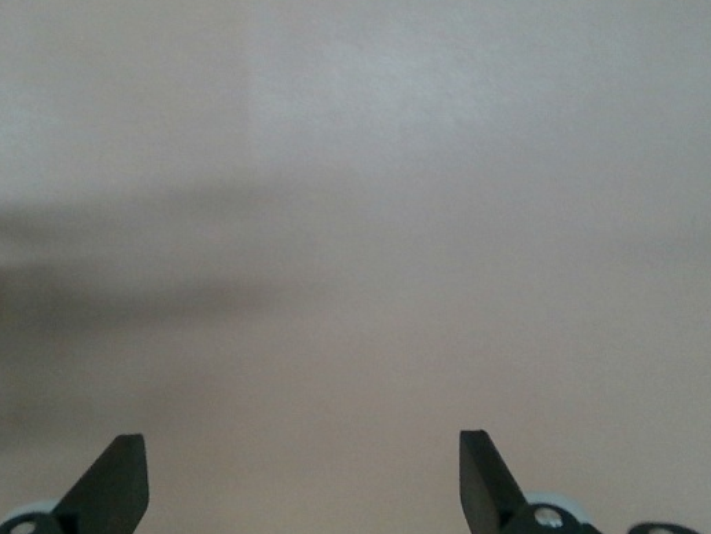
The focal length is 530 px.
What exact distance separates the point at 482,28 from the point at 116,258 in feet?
1.449

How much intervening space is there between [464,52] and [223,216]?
295 mm

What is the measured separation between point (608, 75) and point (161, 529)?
0.711 m

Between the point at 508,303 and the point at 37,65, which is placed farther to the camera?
the point at 508,303

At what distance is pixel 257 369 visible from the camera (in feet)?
1.947

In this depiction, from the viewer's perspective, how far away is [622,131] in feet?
1.831

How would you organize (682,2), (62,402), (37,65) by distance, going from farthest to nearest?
(62,402)
(682,2)
(37,65)

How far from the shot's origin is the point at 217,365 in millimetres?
589

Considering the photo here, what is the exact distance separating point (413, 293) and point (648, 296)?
268 millimetres

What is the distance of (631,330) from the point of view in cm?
61.7

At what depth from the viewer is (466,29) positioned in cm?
52.1

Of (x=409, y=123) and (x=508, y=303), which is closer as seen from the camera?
(x=409, y=123)

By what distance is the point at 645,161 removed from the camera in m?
0.568

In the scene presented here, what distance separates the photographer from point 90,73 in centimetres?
50.1

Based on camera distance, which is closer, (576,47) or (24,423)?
(576,47)

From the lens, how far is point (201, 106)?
1.701ft

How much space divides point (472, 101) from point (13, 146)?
0.464 meters

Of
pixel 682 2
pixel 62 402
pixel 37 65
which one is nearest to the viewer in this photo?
pixel 37 65

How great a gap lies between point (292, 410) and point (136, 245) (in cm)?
25.0

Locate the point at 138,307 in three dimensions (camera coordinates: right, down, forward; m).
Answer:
(-0.234, 0.043, 0.565)

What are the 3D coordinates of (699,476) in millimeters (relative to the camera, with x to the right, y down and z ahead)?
(422, 257, 672)

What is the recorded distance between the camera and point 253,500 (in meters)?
0.633

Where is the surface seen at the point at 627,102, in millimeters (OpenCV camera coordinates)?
(282, -171, 551)
